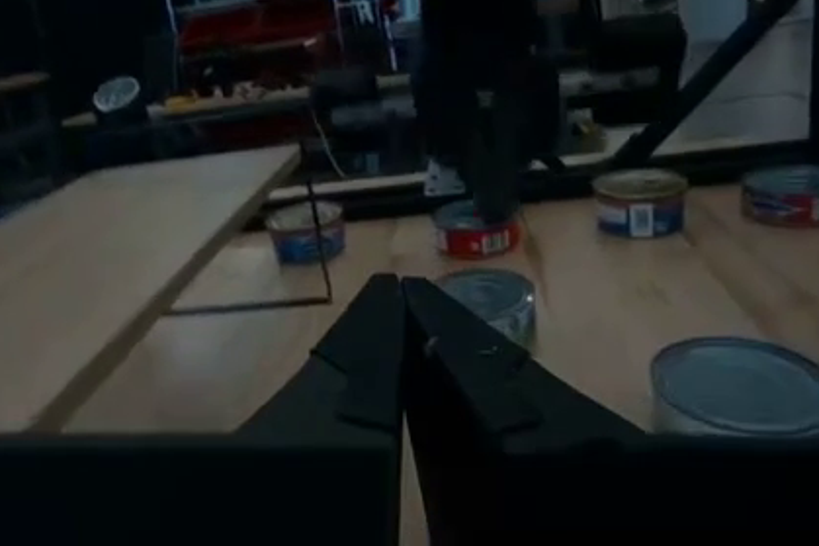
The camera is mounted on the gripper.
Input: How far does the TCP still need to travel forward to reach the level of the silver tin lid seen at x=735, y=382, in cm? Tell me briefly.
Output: Around 17.7 cm forward.
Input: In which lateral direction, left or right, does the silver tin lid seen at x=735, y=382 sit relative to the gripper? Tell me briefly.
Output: Easy: right.
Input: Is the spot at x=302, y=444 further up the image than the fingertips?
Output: No.
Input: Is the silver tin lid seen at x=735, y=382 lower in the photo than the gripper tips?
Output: Yes.
